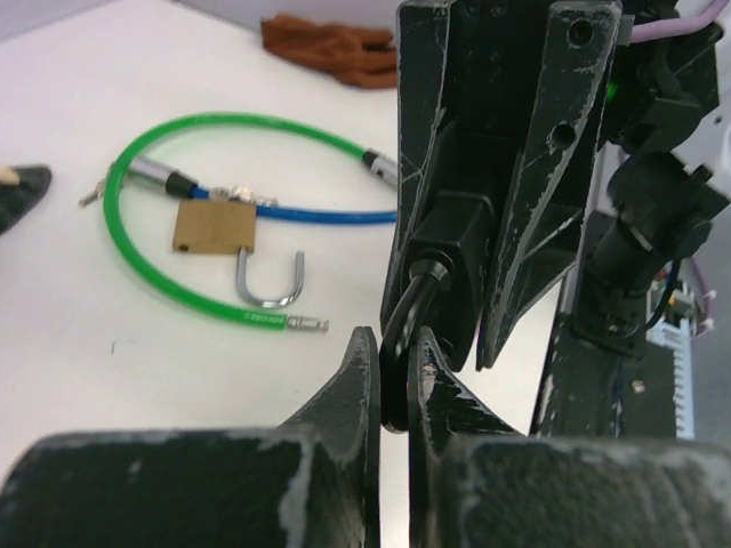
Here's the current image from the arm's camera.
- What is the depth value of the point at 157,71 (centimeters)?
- Maybe 62.5 cm.
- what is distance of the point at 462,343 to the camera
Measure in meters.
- It's 0.162 m away.
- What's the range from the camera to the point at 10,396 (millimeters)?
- Depth: 340 mm.
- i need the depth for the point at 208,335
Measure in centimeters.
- It's about 39.0 cm away.
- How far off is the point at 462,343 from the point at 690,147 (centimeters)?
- It's about 34.5 cm.
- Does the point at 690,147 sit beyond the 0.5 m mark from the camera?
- no
